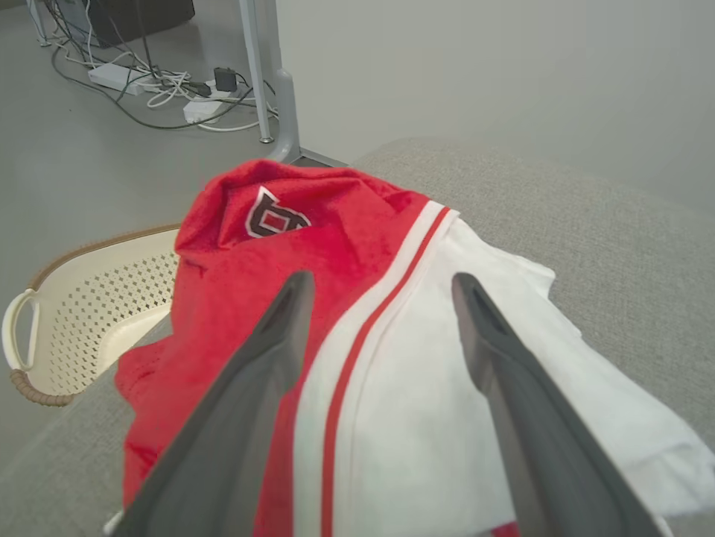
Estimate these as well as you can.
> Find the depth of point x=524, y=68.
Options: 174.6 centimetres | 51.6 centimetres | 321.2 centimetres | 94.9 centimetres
51.6 centimetres
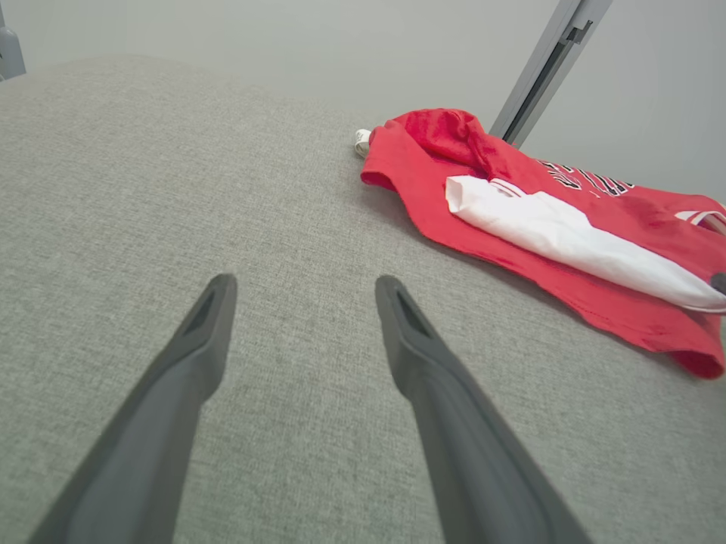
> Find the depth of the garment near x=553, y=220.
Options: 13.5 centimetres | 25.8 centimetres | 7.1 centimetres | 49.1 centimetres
25.8 centimetres
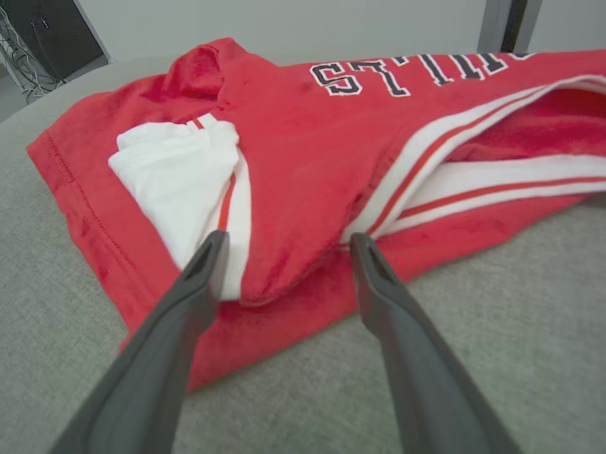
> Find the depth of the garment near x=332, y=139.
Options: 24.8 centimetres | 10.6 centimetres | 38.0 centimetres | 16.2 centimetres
16.2 centimetres
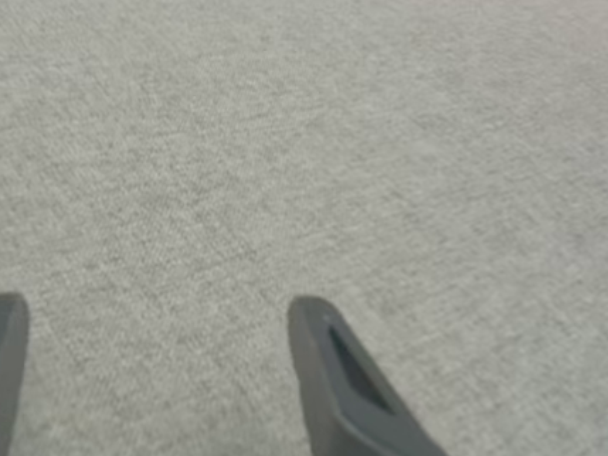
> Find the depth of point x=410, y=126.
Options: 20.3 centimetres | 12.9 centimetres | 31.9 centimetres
20.3 centimetres
